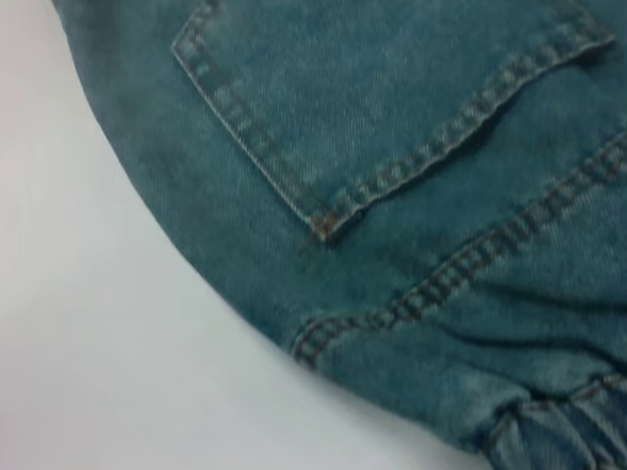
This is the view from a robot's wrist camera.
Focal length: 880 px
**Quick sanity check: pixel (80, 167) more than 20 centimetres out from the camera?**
yes

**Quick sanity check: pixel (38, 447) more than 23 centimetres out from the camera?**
yes

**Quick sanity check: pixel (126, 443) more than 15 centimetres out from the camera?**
yes

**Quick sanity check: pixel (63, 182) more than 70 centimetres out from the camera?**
no

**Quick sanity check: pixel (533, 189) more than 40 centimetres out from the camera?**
no

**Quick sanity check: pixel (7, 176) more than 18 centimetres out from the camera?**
yes

